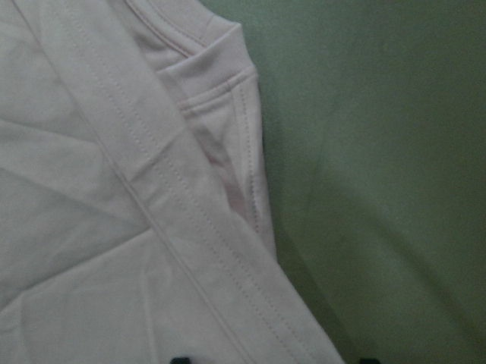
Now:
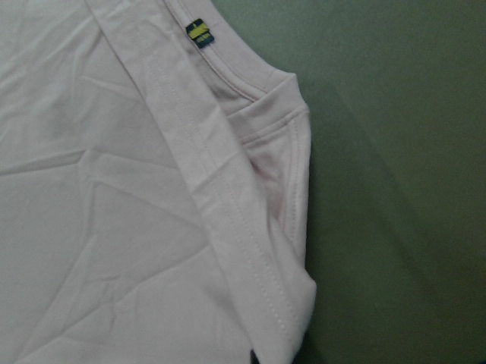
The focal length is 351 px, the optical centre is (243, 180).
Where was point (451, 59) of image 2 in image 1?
out of view
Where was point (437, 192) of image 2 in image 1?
out of view
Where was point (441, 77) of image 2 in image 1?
out of view
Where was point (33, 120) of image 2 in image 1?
out of view
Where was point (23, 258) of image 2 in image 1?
out of view
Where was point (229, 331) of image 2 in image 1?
out of view
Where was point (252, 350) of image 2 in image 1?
out of view
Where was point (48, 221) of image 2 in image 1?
out of view
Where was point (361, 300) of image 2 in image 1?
out of view
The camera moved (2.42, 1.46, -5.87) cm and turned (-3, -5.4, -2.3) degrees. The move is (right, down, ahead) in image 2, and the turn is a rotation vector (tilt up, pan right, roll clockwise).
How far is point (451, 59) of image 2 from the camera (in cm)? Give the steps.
Same point in image 1: out of view, so can't triangulate
Depth by eye ≈ 19.9 cm
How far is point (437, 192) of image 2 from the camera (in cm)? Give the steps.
Same point in image 1: out of view, so can't triangulate
Depth by eye ≈ 19.9 cm
